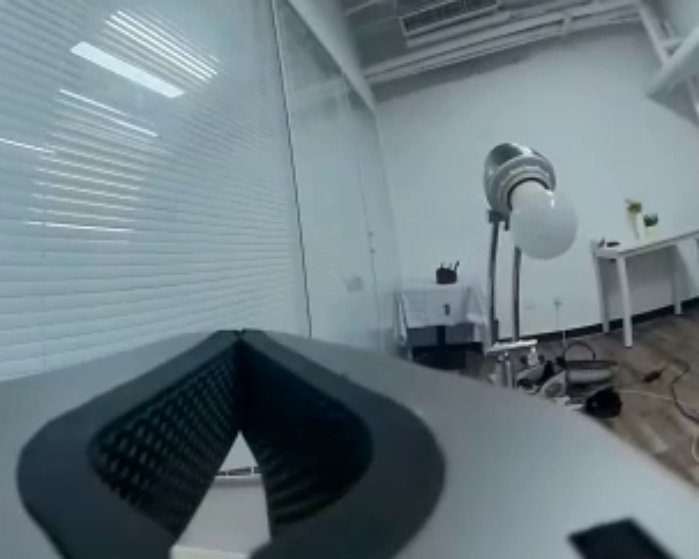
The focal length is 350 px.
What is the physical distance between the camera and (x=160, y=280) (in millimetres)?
647

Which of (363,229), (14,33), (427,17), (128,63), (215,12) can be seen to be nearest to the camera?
(14,33)

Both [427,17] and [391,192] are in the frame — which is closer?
[427,17]

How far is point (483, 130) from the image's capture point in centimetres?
322.4

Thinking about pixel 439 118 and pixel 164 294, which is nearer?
pixel 164 294

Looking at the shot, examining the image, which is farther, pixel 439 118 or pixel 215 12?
pixel 439 118

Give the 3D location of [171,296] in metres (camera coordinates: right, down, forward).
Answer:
(-0.359, 0.052, 0.680)

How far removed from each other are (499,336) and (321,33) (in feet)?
9.917

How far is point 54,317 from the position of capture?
16.85 inches

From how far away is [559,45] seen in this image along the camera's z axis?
2884mm

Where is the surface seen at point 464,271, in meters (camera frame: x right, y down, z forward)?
(1.081, -0.048, 3.450)

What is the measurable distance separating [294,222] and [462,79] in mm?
2951

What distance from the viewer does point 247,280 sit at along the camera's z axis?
95.9 centimetres

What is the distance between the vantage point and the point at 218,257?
832mm

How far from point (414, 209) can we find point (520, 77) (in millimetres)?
1673

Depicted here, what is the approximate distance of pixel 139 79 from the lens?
55.9 cm

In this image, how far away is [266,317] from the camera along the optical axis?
104.5 centimetres

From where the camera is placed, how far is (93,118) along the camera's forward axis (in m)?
0.462

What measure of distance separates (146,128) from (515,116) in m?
3.465

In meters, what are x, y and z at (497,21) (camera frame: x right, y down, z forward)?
(1.476, -2.117, 2.593)

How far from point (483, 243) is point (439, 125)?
47.13 inches

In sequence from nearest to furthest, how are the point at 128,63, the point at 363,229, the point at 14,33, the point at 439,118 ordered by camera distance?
the point at 14,33 → the point at 128,63 → the point at 363,229 → the point at 439,118

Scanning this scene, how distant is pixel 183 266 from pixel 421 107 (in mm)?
3303
